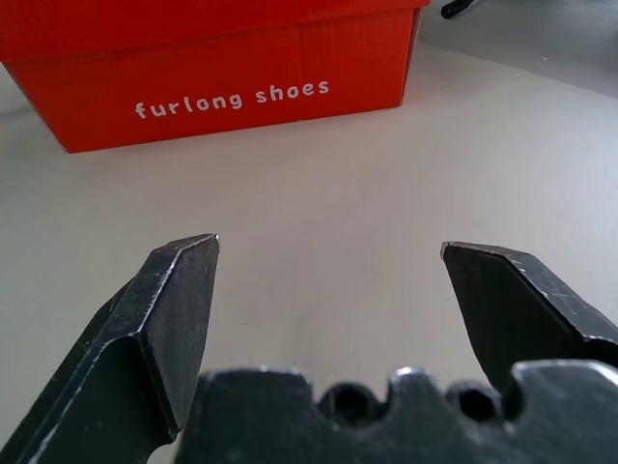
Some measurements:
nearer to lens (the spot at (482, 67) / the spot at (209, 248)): The spot at (209, 248).
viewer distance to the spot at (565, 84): 22.6 centimeters.
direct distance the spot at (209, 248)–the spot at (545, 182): 16.1 centimeters.
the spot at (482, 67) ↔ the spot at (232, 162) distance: 17.4 centimeters.
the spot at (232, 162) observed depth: 20.2 centimeters.
